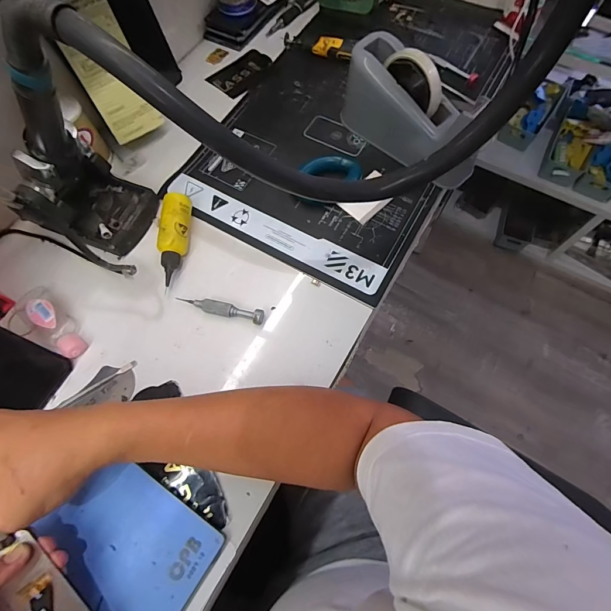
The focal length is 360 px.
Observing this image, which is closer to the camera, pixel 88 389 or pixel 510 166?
pixel 88 389

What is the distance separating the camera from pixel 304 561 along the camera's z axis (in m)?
0.480

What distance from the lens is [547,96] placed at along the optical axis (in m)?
1.076

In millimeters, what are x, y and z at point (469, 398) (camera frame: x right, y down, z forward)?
(508, 289, 1110)

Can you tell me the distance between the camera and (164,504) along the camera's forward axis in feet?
1.152

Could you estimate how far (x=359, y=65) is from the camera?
1.513ft

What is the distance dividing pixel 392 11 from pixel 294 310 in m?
0.573

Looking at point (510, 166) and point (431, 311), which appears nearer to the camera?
point (510, 166)

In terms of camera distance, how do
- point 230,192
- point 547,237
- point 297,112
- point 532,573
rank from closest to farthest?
point 532,573
point 230,192
point 297,112
point 547,237

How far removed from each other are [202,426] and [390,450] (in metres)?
0.152

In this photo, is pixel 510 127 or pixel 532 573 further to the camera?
pixel 510 127

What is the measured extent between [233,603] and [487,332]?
1051 millimetres

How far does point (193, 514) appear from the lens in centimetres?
34.9

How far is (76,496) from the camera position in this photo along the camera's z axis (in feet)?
1.164

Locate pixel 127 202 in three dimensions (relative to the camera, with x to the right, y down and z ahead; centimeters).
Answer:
(-23.4, -13.5, 47.2)

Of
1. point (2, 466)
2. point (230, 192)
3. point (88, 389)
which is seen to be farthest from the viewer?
point (230, 192)

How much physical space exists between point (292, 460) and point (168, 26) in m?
0.629

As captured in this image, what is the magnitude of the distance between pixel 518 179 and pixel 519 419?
71.8cm

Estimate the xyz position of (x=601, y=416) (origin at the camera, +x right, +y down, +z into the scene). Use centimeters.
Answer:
(87.5, 32.7, 105.9)

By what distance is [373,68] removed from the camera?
458 millimetres

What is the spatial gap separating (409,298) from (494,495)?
108.2 cm

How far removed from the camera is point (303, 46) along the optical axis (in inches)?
23.30

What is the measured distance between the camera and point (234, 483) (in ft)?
1.189
